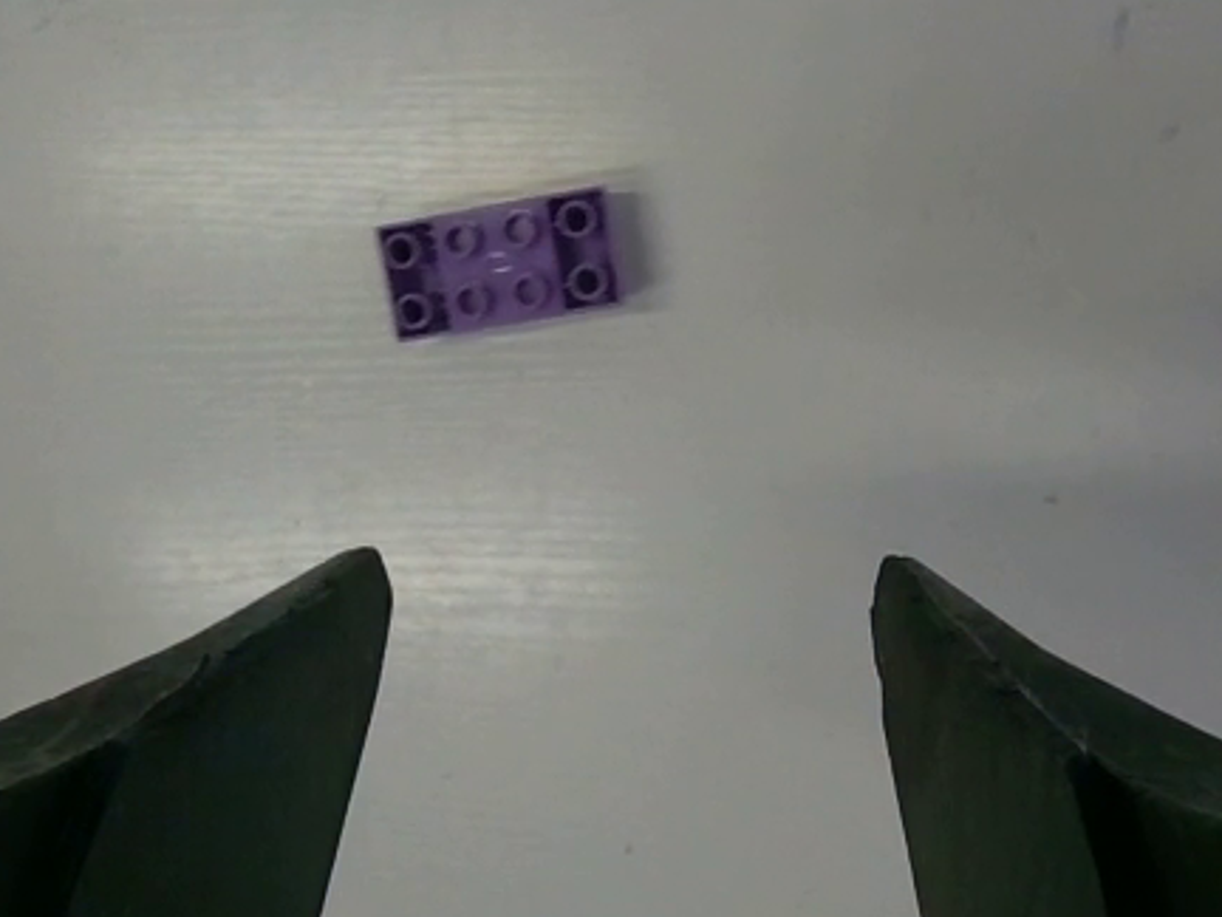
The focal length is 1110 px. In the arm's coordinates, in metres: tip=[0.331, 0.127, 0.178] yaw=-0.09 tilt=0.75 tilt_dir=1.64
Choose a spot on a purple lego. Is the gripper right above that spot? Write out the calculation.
Purple lego: at (533, 258)
Where the gripper would land: (741, 430)
Offset right in the picture ≈ -0.052 m
Offset up in the picture ≈ 0.047 m
Picture right, in the arm's axes = (cos(yaw), sin(yaw)) = (cos(-0.09), sin(-0.09)) = (0.996, -0.090)
Picture up, in the arm's axes = (-sin(yaw), cos(yaw)) = (0.090, 0.996)
Move = offset right × picture right + offset up × picture up = -0.052 × (0.996, -0.090) + 0.047 × (0.090, 0.996) = (-0.048, 0.051) m
Target = tip + move = (0.331, 0.127) + (-0.048, 0.051) = (0.283, 0.178) m
Distance to move = √((-0.048)² + 0.051²) = 0.070 m
Lined up (within 0.02 m)? 0.070 ≥ 0.02, so no
